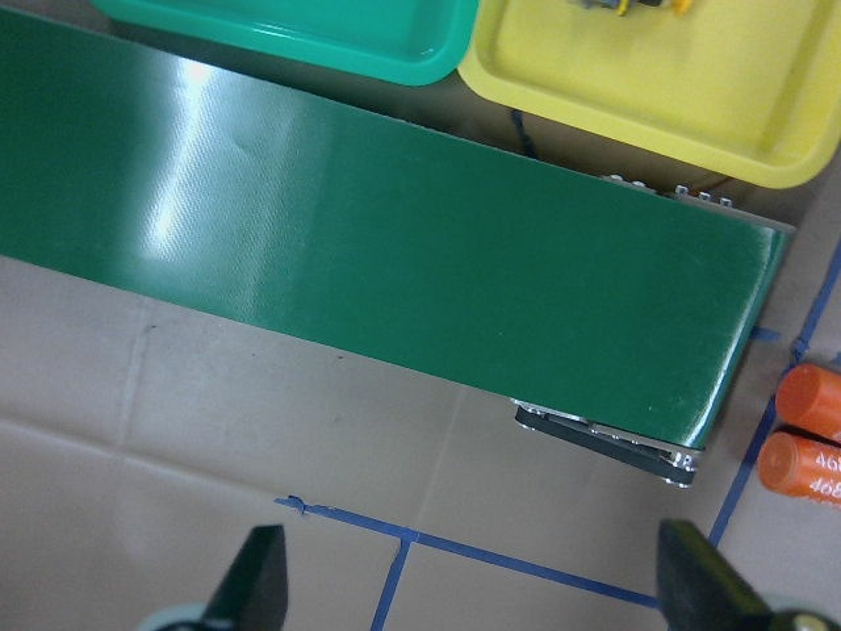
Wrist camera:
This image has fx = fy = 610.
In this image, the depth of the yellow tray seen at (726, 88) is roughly 41.9cm.
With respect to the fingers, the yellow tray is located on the right.
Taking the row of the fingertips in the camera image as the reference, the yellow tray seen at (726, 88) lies above it.
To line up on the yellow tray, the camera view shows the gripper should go up.
